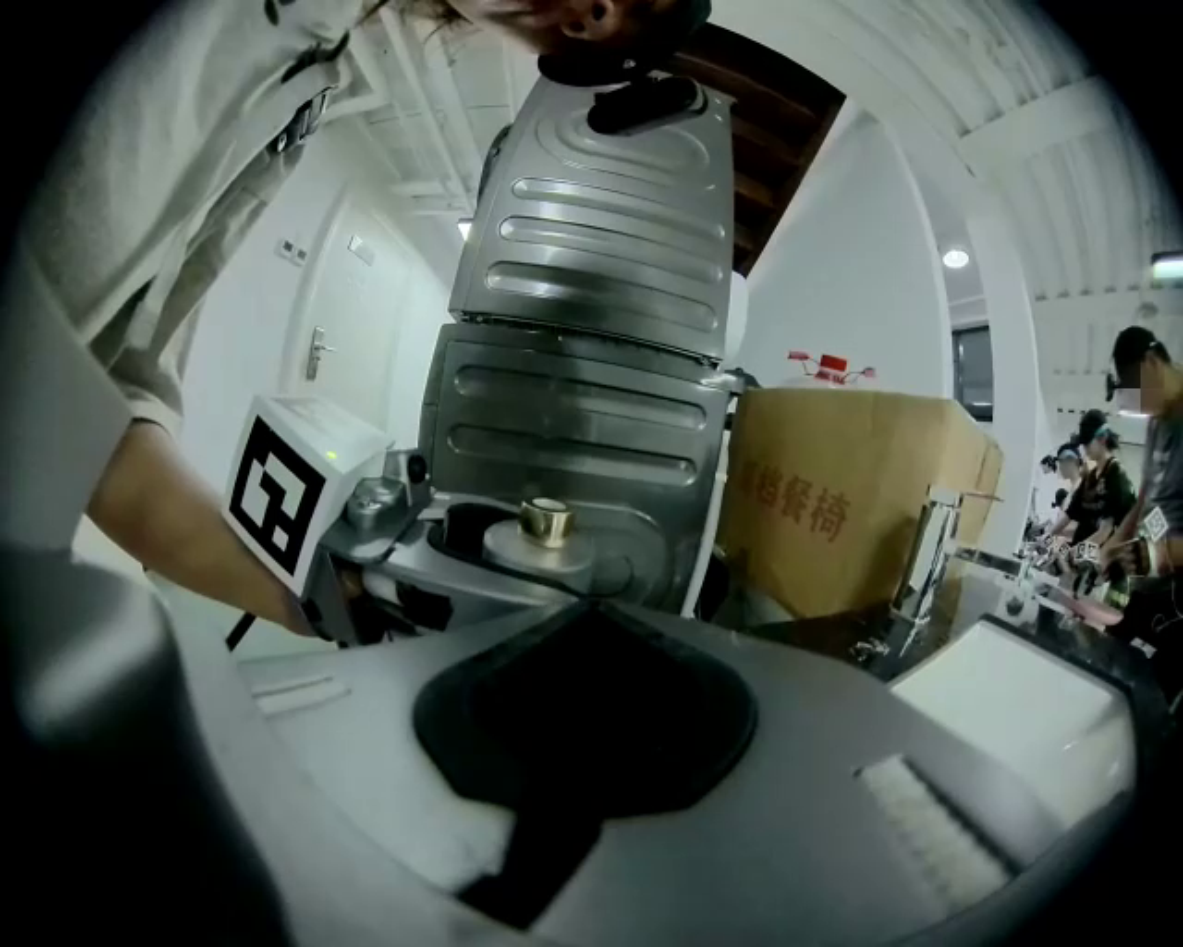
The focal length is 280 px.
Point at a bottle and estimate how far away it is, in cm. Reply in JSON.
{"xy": [536, 528], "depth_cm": 15.0}
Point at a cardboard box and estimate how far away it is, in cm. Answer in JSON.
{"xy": [849, 500], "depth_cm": 37.2}
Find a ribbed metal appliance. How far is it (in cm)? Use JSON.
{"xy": [592, 335], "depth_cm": 41.1}
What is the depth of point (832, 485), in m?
0.408
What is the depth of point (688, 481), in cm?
46.0
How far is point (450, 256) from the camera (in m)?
2.316
